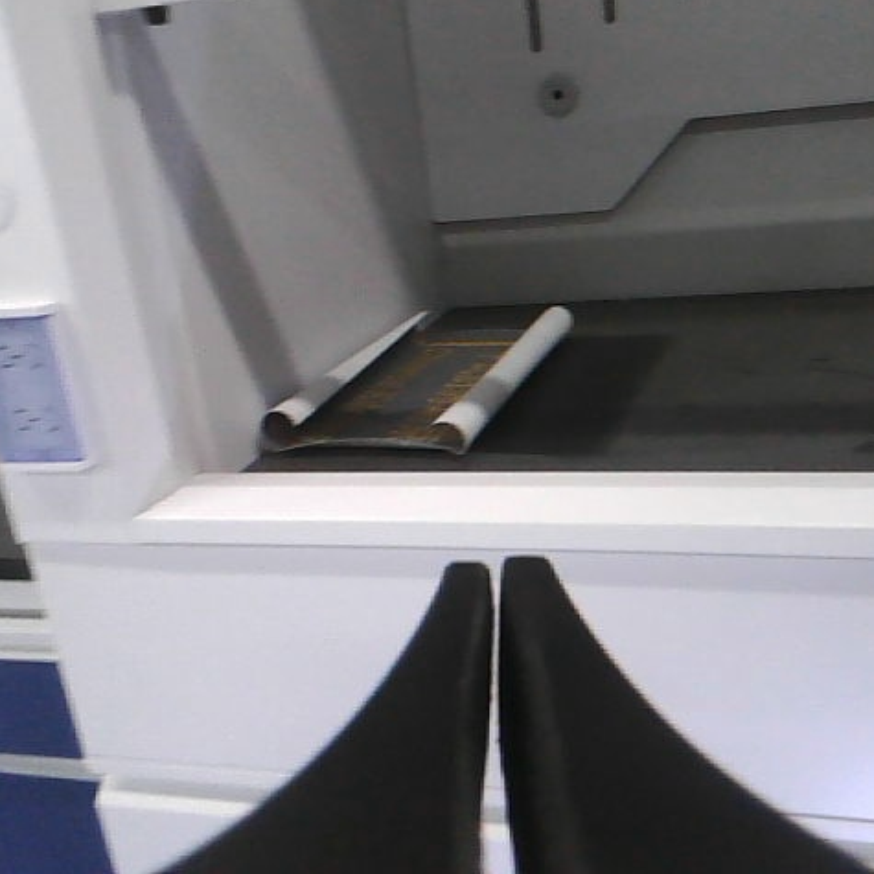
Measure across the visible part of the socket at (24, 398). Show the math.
Real size ≈ 10.6 cm
Edge pixels: (5, 311), (39, 462)
Size in the image = √((39 − 5)² + (462 − 311)²) = 155 px
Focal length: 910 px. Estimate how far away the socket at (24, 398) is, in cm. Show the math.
Depth = focal length × real size / size in the image = 910 × 10.6 / 155 = 62.2 cm
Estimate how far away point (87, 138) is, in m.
0.564
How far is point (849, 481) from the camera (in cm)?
53.8
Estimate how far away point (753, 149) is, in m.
1.203
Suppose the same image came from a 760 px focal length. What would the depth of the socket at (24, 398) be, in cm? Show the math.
Depth = focal length × real size / size in the image = 760 × 10.6 / 155 = 52.0 cm
